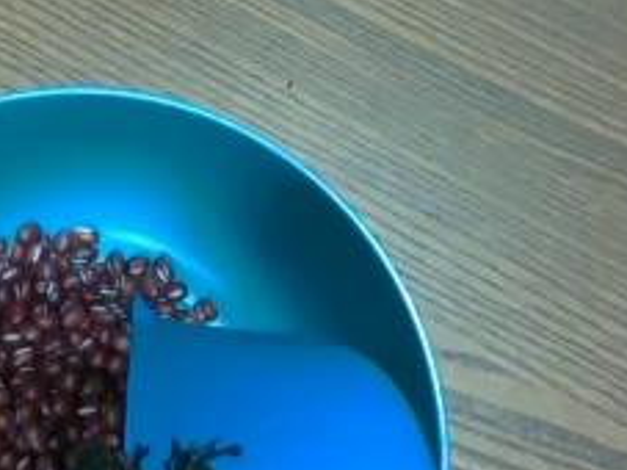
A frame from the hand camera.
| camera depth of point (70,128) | 9 inches. |
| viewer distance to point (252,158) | 9 inches. |
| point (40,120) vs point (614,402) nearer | Point (40,120). |
